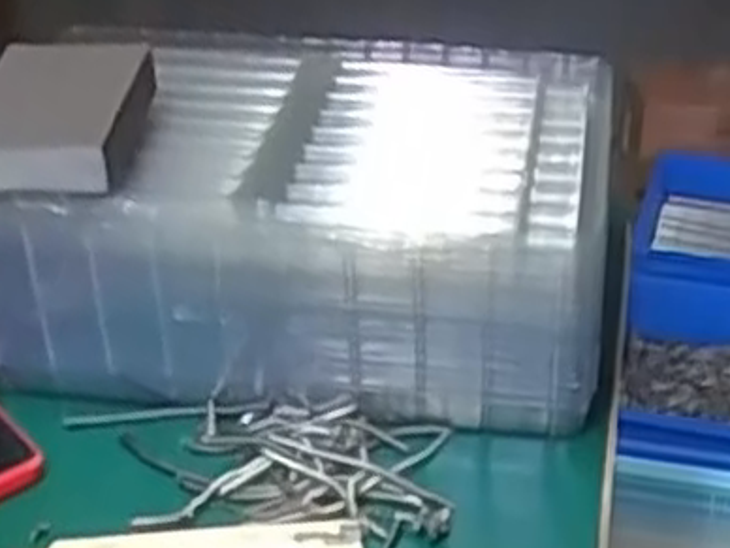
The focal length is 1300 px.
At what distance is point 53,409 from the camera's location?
0.582 meters

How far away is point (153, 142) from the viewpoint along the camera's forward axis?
0.567 m

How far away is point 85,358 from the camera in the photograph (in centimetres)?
57.0

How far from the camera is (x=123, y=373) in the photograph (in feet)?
1.873

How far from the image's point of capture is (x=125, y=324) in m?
0.555

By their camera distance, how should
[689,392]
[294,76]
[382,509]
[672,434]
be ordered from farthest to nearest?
[689,392] > [672,434] > [294,76] > [382,509]

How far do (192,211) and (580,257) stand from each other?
15.6 centimetres

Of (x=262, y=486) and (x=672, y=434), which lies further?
(x=672, y=434)

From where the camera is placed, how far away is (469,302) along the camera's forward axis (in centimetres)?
52.4

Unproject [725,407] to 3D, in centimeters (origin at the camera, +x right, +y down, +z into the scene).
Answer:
(42.2, 15.7, 153.5)

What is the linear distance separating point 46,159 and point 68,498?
0.138m

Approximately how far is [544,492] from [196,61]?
26.3cm

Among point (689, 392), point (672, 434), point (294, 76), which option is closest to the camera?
point (294, 76)

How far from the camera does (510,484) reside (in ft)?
1.856

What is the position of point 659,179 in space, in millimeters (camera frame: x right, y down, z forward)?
(418, -134, 1861)

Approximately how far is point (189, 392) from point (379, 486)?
0.100 metres

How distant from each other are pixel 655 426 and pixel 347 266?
945 millimetres

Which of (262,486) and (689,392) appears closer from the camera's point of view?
(262,486)

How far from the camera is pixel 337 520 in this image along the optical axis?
515 millimetres

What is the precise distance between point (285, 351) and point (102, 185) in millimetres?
105

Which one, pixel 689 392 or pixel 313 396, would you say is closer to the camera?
pixel 313 396

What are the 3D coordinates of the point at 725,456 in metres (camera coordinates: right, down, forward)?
(0.373, 0.189, 1.357)

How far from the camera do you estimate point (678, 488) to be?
936mm
